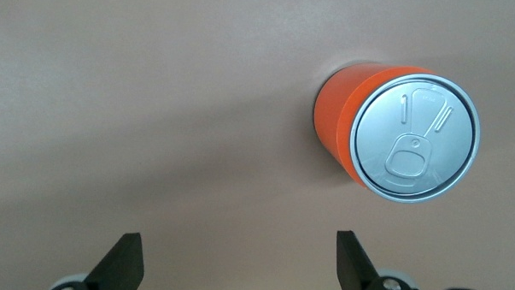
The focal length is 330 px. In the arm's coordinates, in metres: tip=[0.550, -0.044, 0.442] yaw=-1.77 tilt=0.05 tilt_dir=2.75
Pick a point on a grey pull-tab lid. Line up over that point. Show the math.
Grey pull-tab lid: at (413, 141)
Going straight down, the gripper lands at: (255, 109)
Error right in the image ≈ 0.202 m
Error up in the image ≈ -0.015 m
Image right, in the arm's axes = (cos(yaw), sin(yaw)) = (cos(-1.77), sin(-1.77)) = (-0.198, -0.980)
Image up, in the arm's axes = (-sin(yaw), cos(yaw)) = (0.980, -0.198)
Move = error right × image right + error up × image up = 0.202 × (-0.198, -0.980) + (-0.015) × (0.980, -0.198) = (-0.055, -0.195) m
Target = tip + move = (0.550, -0.044) + (-0.055, -0.195) = (0.495, -0.239) m
Distance to move = √((-0.055)² + (-0.195)²) = 0.203 m
Lined up before moving (within 0.02 m)? 0.203 ≥ 0.02, so no
